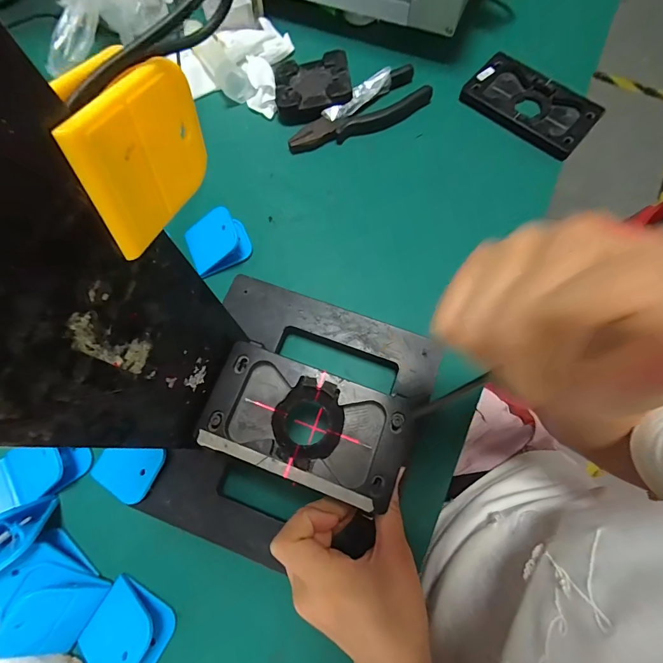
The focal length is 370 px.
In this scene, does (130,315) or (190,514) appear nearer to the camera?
(130,315)

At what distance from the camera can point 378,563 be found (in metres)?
0.22

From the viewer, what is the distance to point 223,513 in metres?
0.27

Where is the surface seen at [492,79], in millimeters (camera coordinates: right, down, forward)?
(171, -268, 394)

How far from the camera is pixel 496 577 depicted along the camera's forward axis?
33.0 cm

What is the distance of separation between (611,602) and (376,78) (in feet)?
1.51

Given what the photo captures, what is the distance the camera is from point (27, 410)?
11.4cm

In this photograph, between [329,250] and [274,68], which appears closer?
[329,250]

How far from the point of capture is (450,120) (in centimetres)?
38.1

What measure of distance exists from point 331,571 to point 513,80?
0.48 metres

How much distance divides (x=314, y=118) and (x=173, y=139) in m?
0.30

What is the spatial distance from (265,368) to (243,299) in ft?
0.29

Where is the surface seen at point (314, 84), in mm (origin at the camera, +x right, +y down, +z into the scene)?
(-18, -264, 394)

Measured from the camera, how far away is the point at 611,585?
0.20 metres

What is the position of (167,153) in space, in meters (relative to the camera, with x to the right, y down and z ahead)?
(-0.058, -0.063, 0.131)

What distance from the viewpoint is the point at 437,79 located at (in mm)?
399

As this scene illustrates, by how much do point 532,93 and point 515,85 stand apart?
0.068ft

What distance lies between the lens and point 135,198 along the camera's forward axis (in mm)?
123

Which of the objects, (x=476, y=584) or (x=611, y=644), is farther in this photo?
(x=476, y=584)

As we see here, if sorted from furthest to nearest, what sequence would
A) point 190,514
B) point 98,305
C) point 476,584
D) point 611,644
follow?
point 476,584, point 190,514, point 611,644, point 98,305

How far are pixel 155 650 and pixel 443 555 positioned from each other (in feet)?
0.85

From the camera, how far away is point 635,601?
0.618ft

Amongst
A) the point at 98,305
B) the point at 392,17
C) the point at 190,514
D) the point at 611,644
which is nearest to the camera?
the point at 98,305
